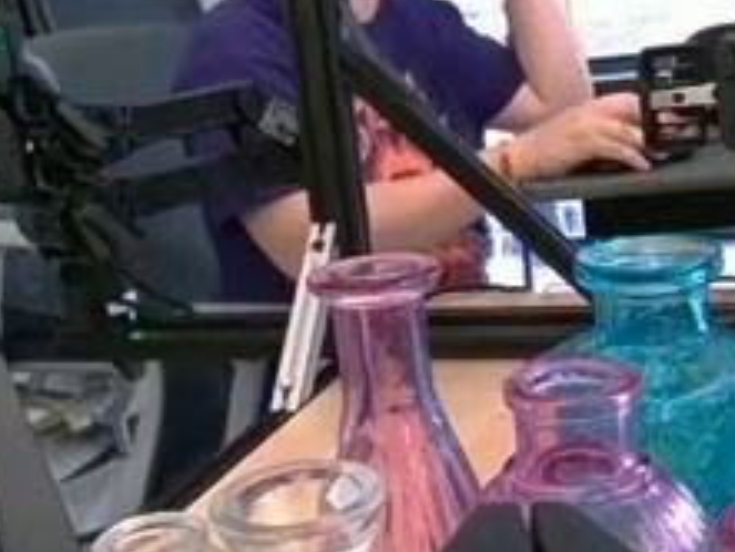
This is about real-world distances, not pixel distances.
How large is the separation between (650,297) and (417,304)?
90 mm

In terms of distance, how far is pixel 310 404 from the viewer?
2.452ft

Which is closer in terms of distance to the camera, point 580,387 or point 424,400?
point 580,387

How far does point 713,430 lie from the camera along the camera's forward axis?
1.007 ft

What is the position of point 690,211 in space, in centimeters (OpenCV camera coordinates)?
(32.8, -6.5, 108.5)

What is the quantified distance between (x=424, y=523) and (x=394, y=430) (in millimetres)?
25

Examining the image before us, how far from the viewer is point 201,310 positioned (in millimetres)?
962

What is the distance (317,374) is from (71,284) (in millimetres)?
260

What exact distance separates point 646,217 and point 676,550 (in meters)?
0.929

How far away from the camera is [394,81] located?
0.793 meters

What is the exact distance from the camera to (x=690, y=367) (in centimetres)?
32.0

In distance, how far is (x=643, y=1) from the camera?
3.424 metres

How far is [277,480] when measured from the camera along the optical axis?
24.8 cm

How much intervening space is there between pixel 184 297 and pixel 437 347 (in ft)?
0.922

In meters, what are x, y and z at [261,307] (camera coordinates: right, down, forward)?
(-0.090, 0.029, 0.944)

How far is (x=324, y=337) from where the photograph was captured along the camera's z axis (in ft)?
2.664

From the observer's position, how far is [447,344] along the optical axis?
2.701 ft

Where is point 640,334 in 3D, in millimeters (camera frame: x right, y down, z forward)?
(85, 18, 330)

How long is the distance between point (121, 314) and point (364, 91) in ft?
1.026
